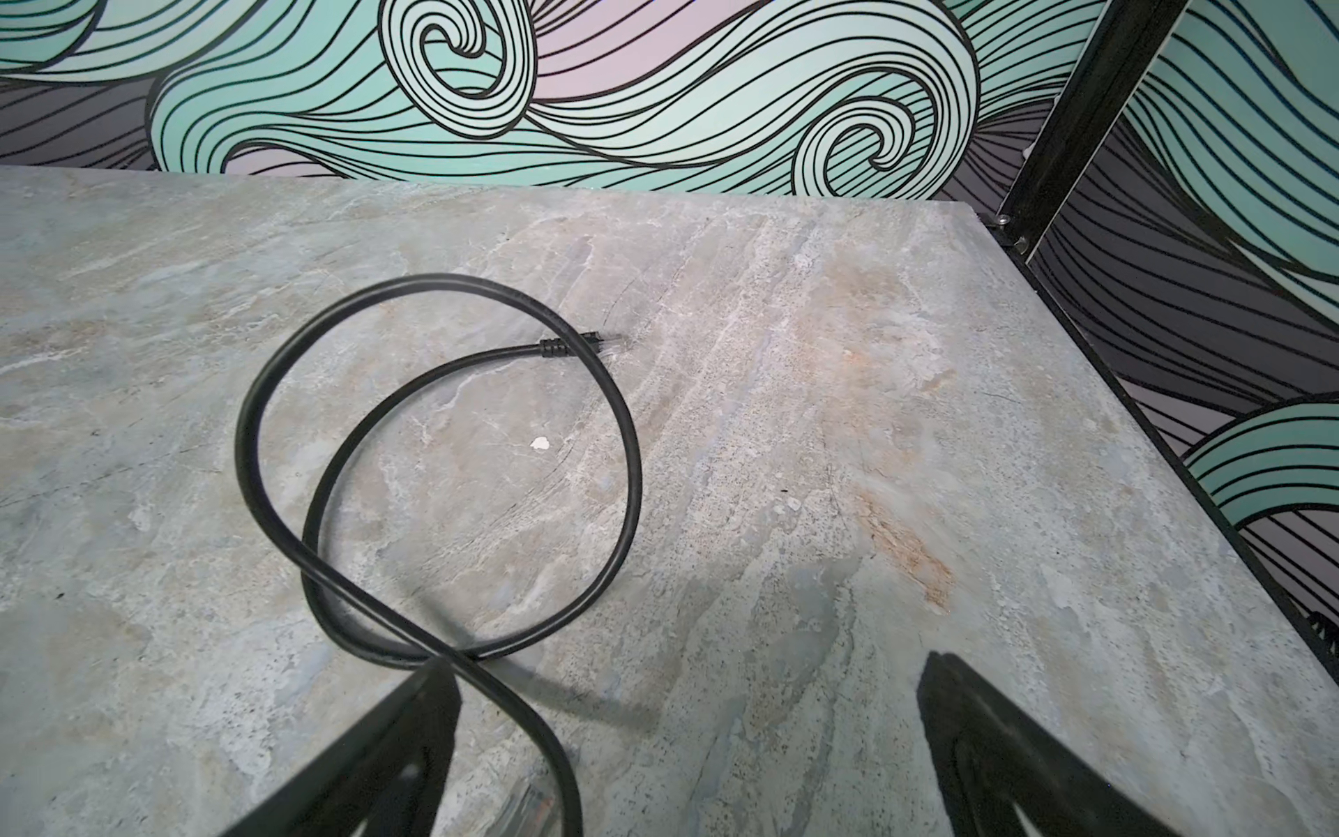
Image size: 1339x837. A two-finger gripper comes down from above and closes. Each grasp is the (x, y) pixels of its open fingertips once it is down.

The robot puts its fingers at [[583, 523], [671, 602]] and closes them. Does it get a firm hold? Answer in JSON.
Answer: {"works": true}

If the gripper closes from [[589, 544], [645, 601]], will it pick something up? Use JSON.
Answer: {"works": true}

